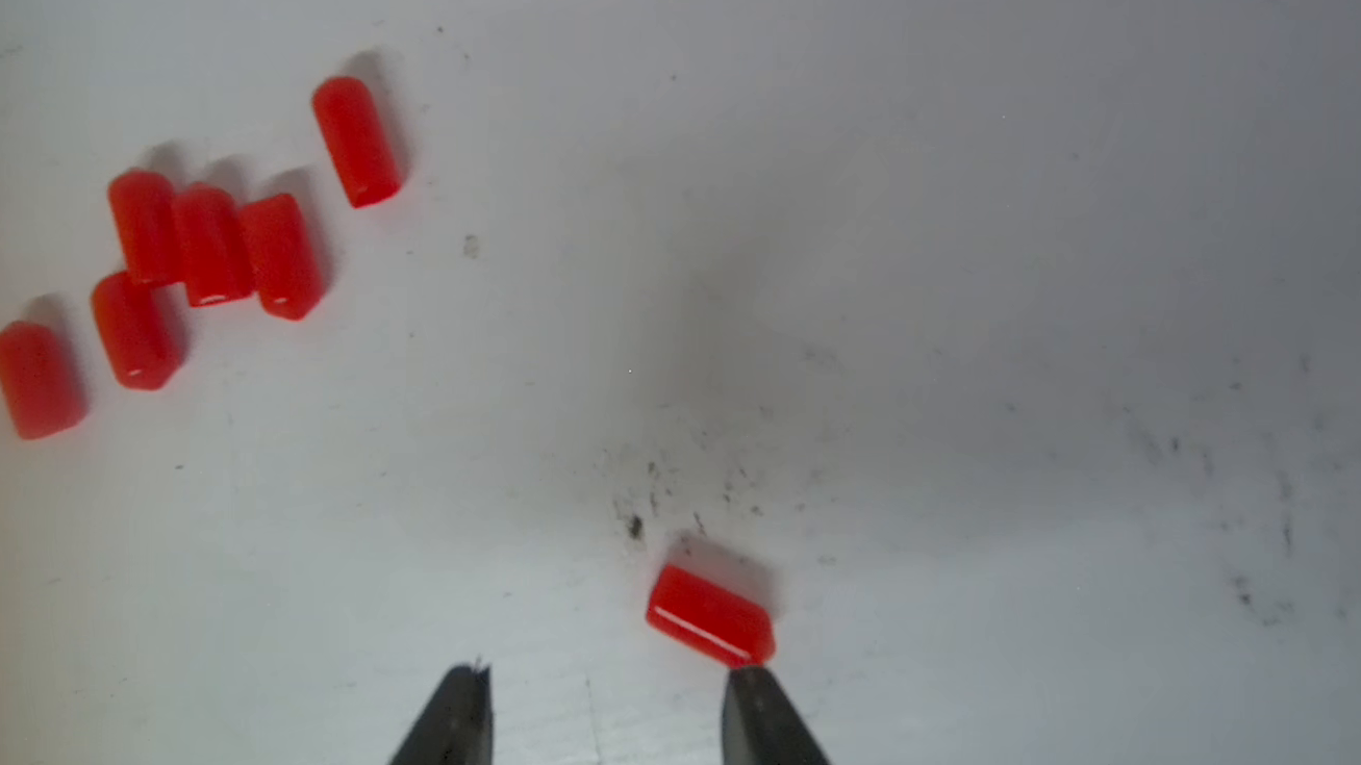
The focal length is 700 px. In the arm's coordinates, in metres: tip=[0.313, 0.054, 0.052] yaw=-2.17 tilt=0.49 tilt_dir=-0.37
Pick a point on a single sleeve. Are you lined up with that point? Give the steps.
Single sleeve: pixel (712, 616)
Going straight down, the gripper lands at: (624, 575)
Error right in the picture ≈ 0.017 m
Error up in the picture ≈ -0.004 m
Picture right, in the arm's axes = (cos(yaw), sin(yaw)) = (cos(-2.17), sin(-2.17)) = (-0.564, -0.826)
Picture up, in the arm's axes = (-sin(yaw), cos(yaw)) = (0.826, -0.564)
Move = error right × picture right + error up × picture up = 0.017 × (-0.564, -0.826) + (-0.004) × (0.826, -0.564) = (-0.013, -0.012) m
New position = tip + move = (0.313, 0.054) + (-0.013, -0.012) = (0.300, 0.042) m
Distance to move = √((-0.013)² + (-0.012)²) = 0.018 m
Lined up (within 0.02 m)? 0.018 < 0.02, so yes
